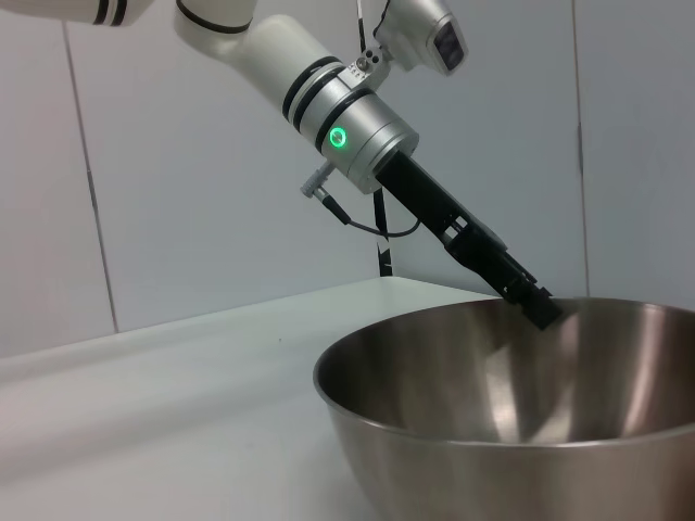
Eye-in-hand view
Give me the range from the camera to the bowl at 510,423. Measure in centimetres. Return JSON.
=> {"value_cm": 45}
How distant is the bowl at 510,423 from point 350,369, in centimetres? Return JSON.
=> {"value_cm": 12}
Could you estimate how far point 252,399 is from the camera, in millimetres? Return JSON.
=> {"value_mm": 623}
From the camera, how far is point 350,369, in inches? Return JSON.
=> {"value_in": 17}
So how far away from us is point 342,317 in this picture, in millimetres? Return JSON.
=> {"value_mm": 879}
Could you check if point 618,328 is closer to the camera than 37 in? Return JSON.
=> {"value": true}
